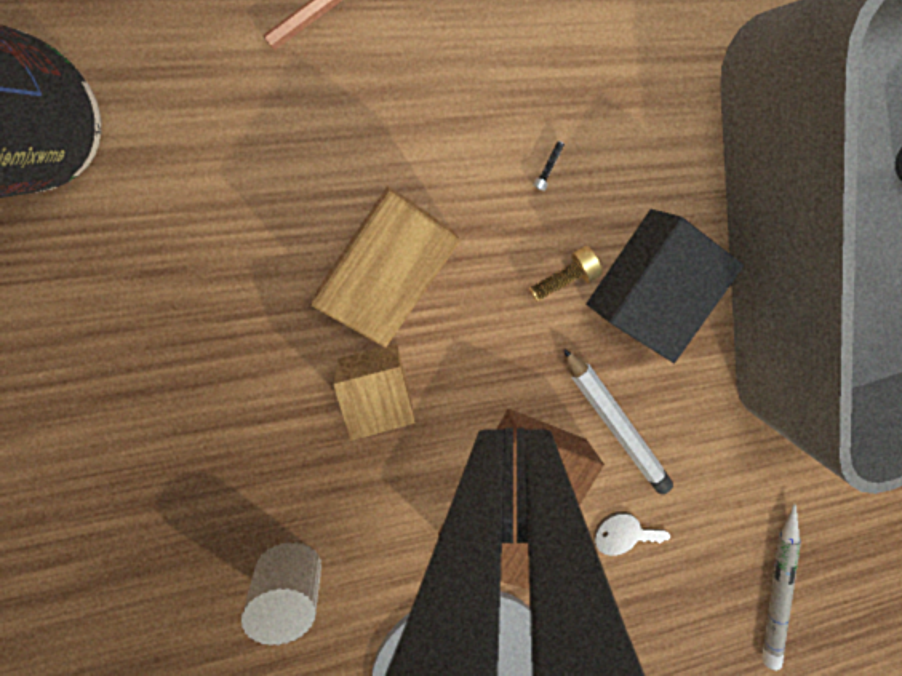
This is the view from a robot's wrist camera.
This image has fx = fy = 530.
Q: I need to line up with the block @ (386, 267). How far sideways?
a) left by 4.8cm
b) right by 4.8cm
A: a)
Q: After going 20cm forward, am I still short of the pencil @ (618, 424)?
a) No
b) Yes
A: a)
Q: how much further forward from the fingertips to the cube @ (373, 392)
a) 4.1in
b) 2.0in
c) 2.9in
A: c)
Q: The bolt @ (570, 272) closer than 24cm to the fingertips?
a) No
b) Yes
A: b)
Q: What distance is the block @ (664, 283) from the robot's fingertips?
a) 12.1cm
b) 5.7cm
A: a)
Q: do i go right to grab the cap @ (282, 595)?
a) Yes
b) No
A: b)
